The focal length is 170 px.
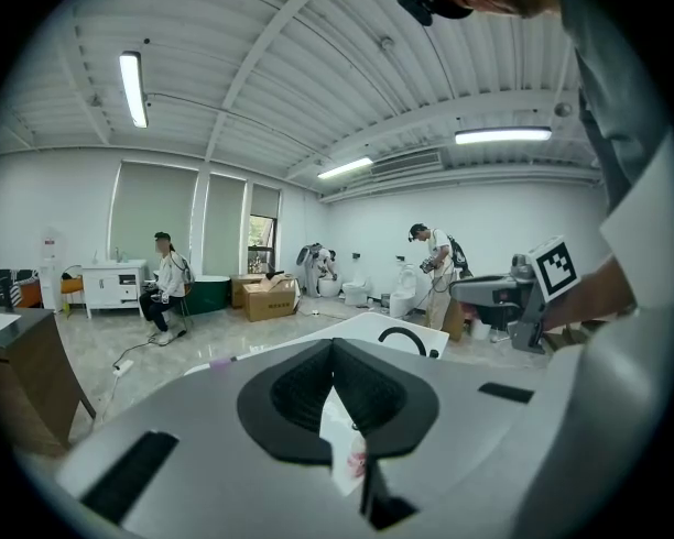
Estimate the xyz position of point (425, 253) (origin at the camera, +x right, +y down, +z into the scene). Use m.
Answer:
(1.710, -0.300, 2.973)

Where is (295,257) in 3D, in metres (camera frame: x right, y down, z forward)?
(-1.027, -0.286, 4.022)

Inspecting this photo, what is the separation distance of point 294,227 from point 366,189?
1897 millimetres

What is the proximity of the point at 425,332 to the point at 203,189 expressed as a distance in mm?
3856

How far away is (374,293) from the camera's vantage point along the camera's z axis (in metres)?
3.69

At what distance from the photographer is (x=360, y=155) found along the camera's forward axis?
255.1 centimetres

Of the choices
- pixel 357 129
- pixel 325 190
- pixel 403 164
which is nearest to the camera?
pixel 357 129

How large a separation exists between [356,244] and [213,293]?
316.5 cm

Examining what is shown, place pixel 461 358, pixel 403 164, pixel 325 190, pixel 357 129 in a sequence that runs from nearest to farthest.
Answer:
1. pixel 461 358
2. pixel 357 129
3. pixel 403 164
4. pixel 325 190

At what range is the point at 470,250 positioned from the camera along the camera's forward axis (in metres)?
2.45

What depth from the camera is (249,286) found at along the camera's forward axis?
246.0 cm

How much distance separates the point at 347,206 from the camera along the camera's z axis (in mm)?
4116

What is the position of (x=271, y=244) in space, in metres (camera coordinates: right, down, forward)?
(-1.553, -0.585, 3.725)

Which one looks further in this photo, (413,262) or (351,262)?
(351,262)

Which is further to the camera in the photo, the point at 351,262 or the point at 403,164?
the point at 351,262

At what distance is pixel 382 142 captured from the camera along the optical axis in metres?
2.11

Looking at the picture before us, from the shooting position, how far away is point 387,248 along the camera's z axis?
3484mm

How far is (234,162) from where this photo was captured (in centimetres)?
237.8

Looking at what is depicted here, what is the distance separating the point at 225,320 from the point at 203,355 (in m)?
0.87

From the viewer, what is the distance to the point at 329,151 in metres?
2.30

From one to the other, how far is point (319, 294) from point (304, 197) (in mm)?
2470

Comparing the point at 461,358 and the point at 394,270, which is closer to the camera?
the point at 461,358

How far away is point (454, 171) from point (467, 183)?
1.514ft
